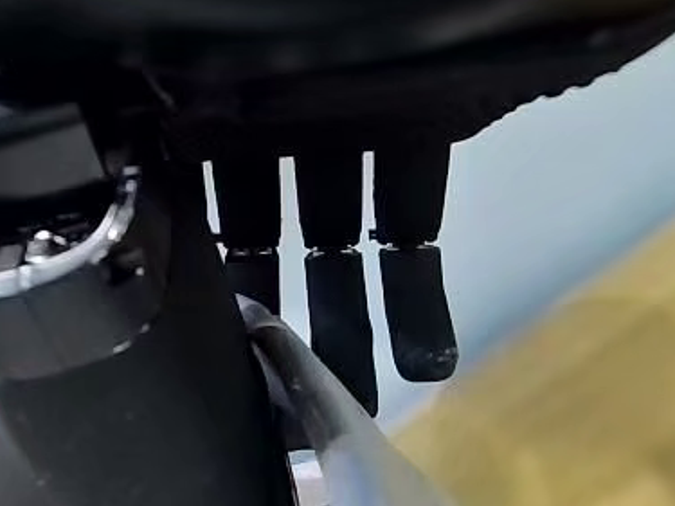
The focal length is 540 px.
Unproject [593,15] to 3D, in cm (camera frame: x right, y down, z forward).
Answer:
(2.2, -2.1, 5.4)

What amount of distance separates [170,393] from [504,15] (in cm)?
5.3

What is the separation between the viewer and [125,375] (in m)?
0.061

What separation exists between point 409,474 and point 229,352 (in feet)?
0.122

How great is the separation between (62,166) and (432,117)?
0.043m

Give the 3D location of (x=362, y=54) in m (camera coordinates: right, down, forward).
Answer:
(0.002, -0.019, 0.054)

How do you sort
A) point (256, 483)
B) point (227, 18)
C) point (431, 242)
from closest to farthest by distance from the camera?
point (227, 18) → point (256, 483) → point (431, 242)

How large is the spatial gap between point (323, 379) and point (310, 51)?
0.175 ft

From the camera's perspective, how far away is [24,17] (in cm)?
4.6

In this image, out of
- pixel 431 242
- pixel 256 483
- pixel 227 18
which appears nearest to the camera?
pixel 227 18

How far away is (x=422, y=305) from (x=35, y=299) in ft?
0.356

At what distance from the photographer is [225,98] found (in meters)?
0.056

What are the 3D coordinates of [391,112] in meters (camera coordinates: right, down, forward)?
(0.006, -0.016, 0.064)

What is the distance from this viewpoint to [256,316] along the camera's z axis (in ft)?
0.335

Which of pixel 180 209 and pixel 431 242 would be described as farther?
pixel 431 242

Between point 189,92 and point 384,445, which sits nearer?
point 189,92

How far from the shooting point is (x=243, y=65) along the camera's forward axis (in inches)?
2.09

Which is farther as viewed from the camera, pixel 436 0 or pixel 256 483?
pixel 256 483

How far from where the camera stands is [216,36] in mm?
50

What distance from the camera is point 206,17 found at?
0.156 feet

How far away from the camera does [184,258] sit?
0.064 metres

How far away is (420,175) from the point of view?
132 mm

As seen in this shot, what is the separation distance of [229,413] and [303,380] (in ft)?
0.057
